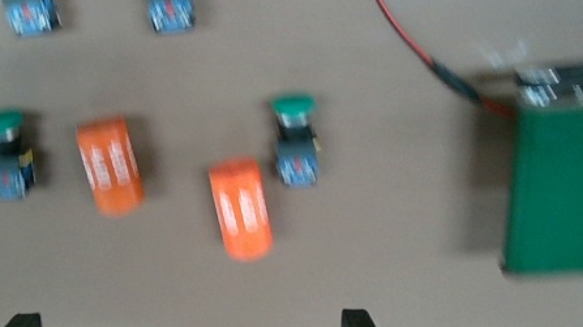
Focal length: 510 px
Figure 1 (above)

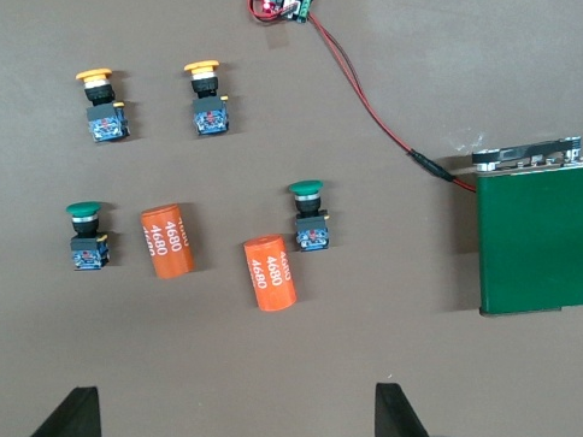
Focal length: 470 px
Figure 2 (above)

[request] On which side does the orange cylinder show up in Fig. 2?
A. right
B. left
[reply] B. left
